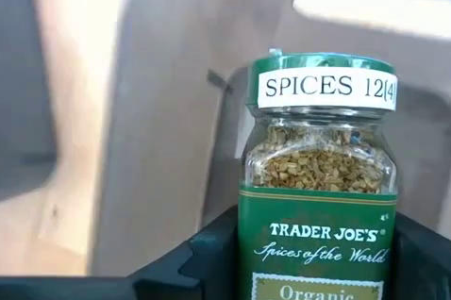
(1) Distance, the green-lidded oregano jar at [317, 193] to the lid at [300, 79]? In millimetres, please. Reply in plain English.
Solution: The distance from the green-lidded oregano jar at [317, 193] to the lid at [300, 79] is 28 mm.
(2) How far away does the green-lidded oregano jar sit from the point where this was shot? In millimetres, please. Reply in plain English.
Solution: The green-lidded oregano jar has a depth from the camera of 73 mm.
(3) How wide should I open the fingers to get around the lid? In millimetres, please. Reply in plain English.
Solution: The physical width of the lid comes out to 12 mm.
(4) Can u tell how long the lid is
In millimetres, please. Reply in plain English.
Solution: The maximum extent of the lid is roughly 39 mm.
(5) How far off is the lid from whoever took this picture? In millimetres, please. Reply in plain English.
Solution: The distance from the camera to the lid is 73 mm.
